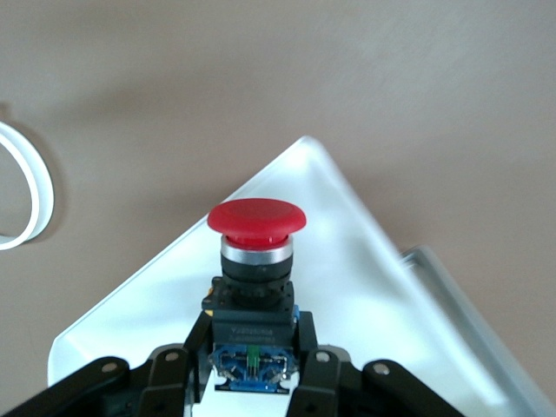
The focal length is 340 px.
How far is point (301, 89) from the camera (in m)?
0.331
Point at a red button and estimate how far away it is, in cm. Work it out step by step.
Position in the image: (254, 223)
Edge pixels: (208, 224), (305, 224)
Size in pixels = 305 − 208 = 97 px
Physical size ≈ 3.8 cm
Distance = focal length × physical size / size in pixels = 340 × 3.8 / 97 = 13.3 cm
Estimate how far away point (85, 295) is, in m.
0.441
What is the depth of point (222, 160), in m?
0.362
